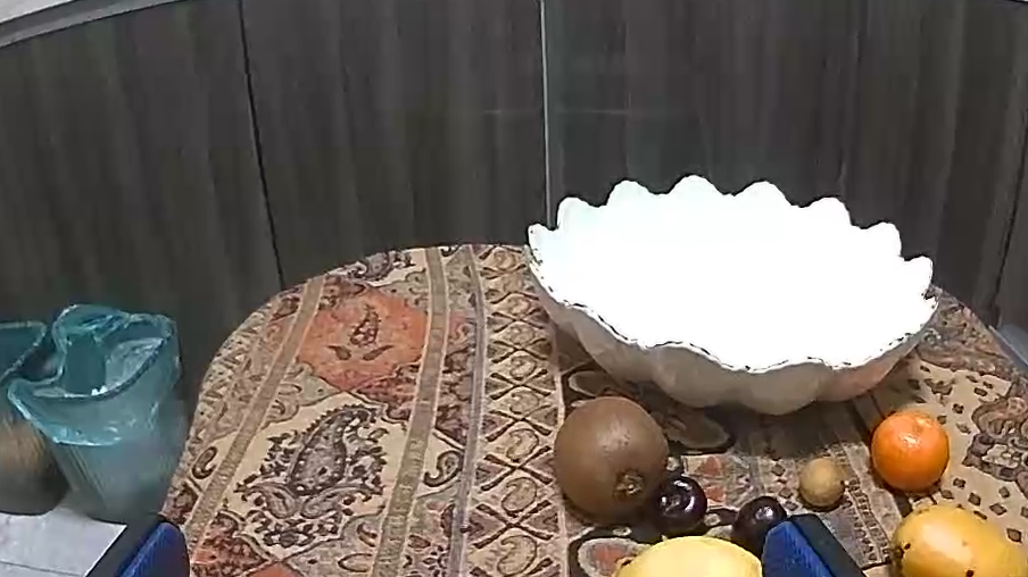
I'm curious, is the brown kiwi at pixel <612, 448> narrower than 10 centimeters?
Yes
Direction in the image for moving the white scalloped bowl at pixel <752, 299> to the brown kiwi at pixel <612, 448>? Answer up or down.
Down
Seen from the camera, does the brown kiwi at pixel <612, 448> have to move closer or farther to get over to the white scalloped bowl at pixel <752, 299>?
Farther
